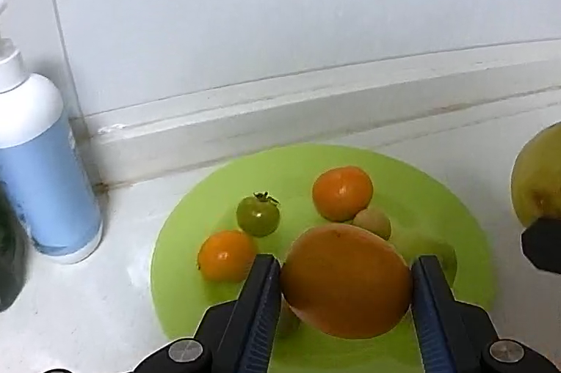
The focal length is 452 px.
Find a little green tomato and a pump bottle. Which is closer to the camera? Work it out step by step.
Little green tomato: pixel (258, 214), depth ≈ 29.8 cm
Pump bottle: pixel (31, 130), depth ≈ 21.2 cm
Comparison: 21.2 < 29.8
Answer: pump bottle
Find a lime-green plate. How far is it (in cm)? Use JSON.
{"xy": [451, 211], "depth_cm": 32.2}
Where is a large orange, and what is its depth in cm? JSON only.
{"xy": [345, 282], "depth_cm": 10.9}
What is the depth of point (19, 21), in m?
0.249
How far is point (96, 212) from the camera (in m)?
0.286
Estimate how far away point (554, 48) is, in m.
0.504
